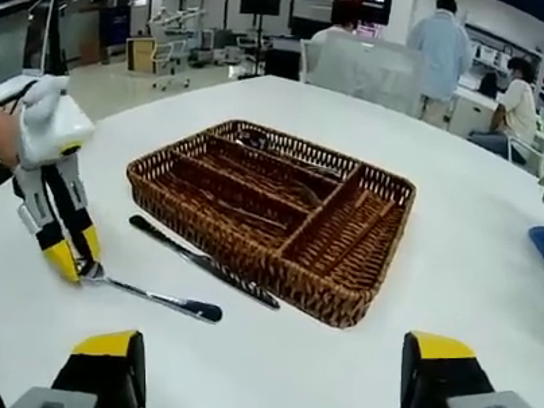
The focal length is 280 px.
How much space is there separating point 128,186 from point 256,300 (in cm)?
27.9

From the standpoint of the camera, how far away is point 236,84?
38.65 inches

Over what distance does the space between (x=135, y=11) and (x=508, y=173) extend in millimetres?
7109

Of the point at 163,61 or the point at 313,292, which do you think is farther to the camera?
the point at 163,61

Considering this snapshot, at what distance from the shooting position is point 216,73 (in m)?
4.376

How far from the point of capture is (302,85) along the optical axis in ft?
3.432

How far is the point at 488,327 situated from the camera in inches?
9.55

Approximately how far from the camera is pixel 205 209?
369 mm

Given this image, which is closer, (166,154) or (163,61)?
(166,154)

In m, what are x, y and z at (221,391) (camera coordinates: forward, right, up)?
(0.192, -0.041, -0.152)

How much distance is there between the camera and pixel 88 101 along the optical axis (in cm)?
314.2

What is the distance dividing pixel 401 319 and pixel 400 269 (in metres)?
0.074

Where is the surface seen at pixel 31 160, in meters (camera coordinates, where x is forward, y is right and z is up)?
(0.187, -0.218, 0.040)

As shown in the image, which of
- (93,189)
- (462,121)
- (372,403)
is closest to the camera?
(372,403)

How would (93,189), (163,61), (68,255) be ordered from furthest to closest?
(163,61) > (93,189) > (68,255)

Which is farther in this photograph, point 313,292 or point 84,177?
point 84,177

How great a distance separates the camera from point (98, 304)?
0.780 feet

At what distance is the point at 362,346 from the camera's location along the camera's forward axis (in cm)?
23.5

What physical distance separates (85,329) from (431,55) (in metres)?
2.387

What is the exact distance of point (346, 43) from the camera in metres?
0.987

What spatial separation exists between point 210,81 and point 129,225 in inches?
161.55

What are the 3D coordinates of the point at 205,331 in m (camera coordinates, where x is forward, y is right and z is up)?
(0.236, -0.061, -0.117)

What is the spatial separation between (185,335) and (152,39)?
4.806 m
